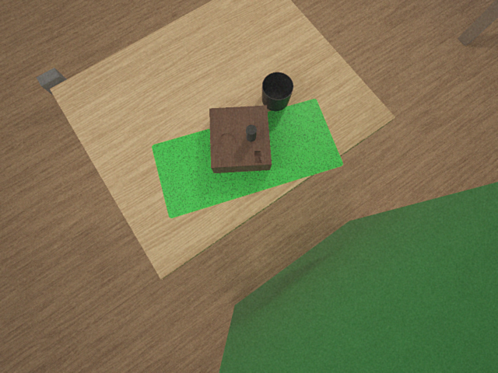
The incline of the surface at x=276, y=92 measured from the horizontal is 0°.
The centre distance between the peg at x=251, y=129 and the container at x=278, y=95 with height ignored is 17.9 cm.
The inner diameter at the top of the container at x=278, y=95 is 9.2 cm.
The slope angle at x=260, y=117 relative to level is 0°.
